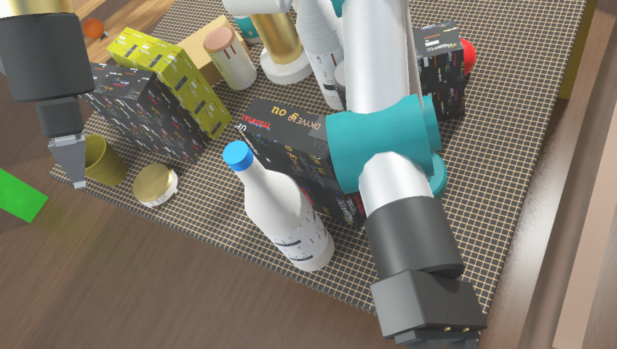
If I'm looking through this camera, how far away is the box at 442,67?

70.4 cm.

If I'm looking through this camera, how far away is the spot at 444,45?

68.6 cm.

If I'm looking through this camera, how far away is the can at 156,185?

88.7 cm.

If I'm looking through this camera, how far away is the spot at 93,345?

164.3 cm.

